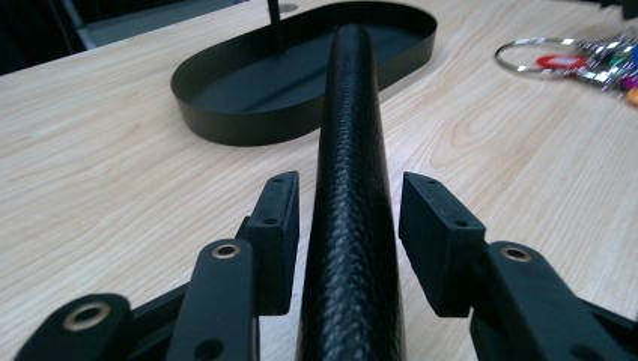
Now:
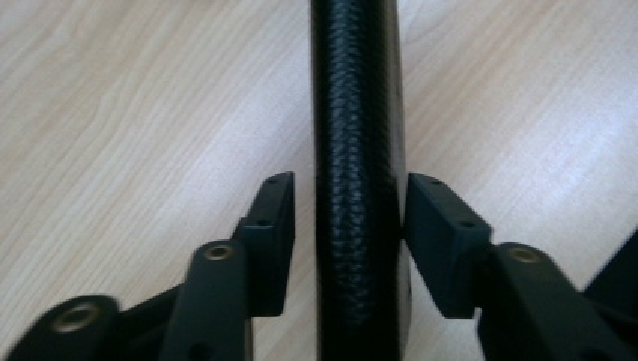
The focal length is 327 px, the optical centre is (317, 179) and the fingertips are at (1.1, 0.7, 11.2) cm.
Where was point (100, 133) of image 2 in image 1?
[83, 245]
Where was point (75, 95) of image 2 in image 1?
[80, 213]
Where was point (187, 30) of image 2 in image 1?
[206, 178]
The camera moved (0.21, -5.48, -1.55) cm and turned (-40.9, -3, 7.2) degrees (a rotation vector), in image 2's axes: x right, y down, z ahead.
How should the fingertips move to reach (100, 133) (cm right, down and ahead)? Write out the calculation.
Same point in image 1: (83, 245)
Lens distortion: small
Corrected for the turn = (83, 245) rotated by (40.9, 3, -7.2) degrees = (84, 29)
Parallax in y = 29 - 133 = -104 px
Pixels from centre = 29 - 179 = -150 px
Depth = (focal length × move down - pixels from centre × move ahead) / parallax = (327 × (-5.48) - (-150) × (-1.55)) / (-104) = (-1791.96 - 232.5) / (-104) = -2024.46 / (-104) = 19.5 cm
Right of the camera ≈ -13.2 cm
Down from the camera ≈ -2.8 cm
Offset = (right, down, depth) - fingertips = (-13.2, -2.8, 19.5) - (1.1, 0.7, 11.2) = (-14.3, -3.5, 8.3) cm
Between the fingers? no
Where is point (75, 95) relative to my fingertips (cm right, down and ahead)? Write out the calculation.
Same point in image 1: (80, 213)
Lens distortion: small
Corrected for the turn = (80, 213) rotated by (40.9, 3, -7.2) degrees = (59, -8)
Parallax in y = -8 - 95 = -103 px
Pixels from centre = -8 - 179 = -187 px
Depth = (focal length × move down - pixels from centre × move ahead) / parallax = (327 × (-5.48) - (-187) × (-1.55)) / (-103) = (-1791.96 - 289.85) / (-103) = -2081.81 / (-103) = 20.2 cm
Right of the camera ≈ -15.1 cm
Down from the camera ≈ -5.3 cm
Offset = (right, down, depth) - fingertips = (-15.1, -5.3, 20.2) - (1.1, 0.7, 11.2) = (-16.2, -6.0, 9.0) cm
Between the fingers? no
